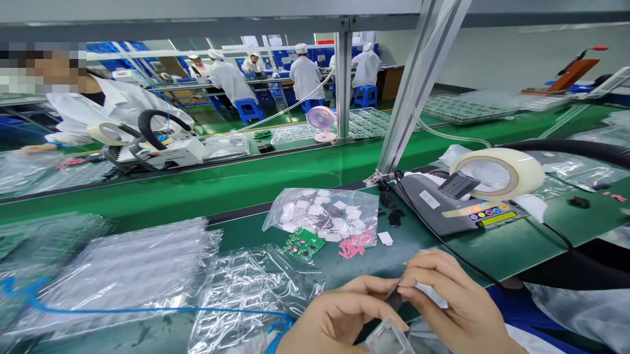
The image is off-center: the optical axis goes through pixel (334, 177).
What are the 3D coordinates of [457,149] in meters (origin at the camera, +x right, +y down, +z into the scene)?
(0.319, -0.096, 0.404)

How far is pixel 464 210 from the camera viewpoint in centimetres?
28.8

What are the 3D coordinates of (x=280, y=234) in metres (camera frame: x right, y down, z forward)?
(-0.133, 0.188, 0.388)

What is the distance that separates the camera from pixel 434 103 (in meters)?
1.07

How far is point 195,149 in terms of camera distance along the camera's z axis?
0.65 metres

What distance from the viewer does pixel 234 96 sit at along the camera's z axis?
2638 millimetres

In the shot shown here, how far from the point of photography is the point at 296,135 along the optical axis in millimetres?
834

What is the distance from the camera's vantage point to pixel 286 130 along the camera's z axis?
896 mm

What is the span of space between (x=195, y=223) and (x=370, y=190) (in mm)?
473

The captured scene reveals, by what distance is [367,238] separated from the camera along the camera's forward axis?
36.8cm

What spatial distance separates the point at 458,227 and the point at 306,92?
11.067ft

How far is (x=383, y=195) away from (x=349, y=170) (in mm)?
500

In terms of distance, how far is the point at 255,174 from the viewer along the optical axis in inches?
35.21

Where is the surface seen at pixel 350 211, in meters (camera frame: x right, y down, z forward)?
(0.045, 0.124, 0.426)

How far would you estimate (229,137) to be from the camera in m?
0.77

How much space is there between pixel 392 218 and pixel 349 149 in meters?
0.52
